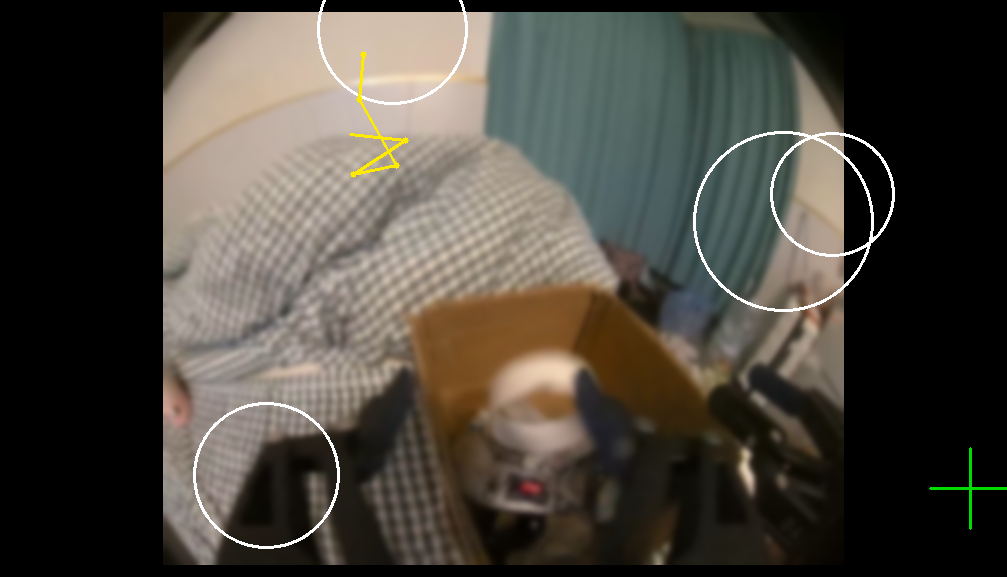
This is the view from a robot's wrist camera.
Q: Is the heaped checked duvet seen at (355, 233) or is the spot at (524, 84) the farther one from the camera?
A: The spot at (524, 84).
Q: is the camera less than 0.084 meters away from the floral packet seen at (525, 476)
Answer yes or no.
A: No.
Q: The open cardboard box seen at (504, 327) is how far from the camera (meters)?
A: Around 0.298 meters.
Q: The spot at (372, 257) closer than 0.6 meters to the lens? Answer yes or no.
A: Yes.
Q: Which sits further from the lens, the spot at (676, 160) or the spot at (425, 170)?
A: The spot at (676, 160).
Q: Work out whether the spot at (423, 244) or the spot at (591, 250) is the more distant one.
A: The spot at (591, 250).
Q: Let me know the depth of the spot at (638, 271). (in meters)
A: Around 1.669 meters.
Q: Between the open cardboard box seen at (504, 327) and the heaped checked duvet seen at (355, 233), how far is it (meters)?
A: Around 0.227 meters.
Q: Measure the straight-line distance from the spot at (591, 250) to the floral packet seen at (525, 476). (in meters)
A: Around 0.385 meters.
